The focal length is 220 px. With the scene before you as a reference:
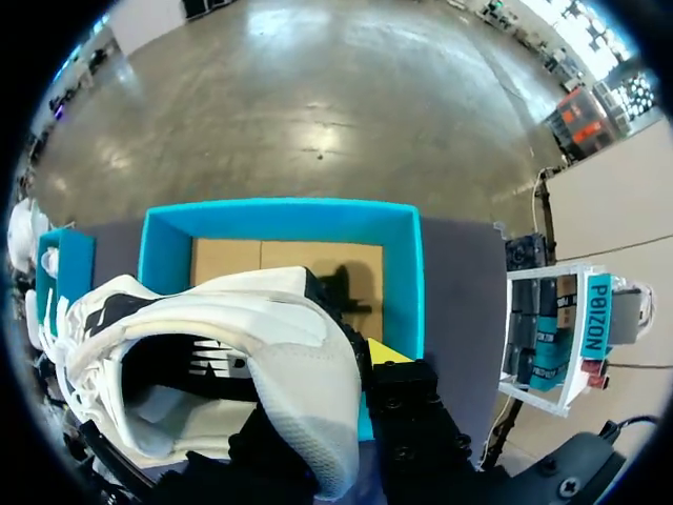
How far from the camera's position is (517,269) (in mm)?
1163

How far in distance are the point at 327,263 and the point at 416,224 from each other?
0.565ft

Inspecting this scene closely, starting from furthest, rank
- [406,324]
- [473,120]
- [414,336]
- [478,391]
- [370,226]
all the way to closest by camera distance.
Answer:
[473,120]
[478,391]
[370,226]
[406,324]
[414,336]

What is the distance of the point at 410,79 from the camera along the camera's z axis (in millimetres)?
1524

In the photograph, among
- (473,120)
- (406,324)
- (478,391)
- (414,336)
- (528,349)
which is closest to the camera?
(414,336)

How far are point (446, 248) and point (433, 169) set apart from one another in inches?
46.54

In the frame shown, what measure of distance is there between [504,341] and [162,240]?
71.3 centimetres

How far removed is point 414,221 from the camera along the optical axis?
0.258 metres

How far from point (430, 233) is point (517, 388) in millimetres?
1356

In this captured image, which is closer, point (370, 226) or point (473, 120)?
point (370, 226)

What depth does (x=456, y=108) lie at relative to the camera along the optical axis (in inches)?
60.77

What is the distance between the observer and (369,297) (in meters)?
0.376

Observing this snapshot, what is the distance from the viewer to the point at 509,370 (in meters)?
1.074

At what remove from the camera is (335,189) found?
4.051 feet

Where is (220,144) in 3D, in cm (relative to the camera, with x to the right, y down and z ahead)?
(-88.7, -77.3, 116.3)

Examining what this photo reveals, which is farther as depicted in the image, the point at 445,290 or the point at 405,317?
the point at 445,290

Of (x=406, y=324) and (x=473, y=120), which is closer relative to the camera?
(x=406, y=324)

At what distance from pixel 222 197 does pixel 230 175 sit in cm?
15.3

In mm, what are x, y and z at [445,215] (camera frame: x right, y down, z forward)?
(608, -283, 1325)

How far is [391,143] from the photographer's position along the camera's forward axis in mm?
1347

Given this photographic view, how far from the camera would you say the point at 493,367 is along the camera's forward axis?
0.401 m

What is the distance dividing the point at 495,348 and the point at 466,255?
239mm

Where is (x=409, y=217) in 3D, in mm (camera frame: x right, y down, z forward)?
(73, -52, 269)
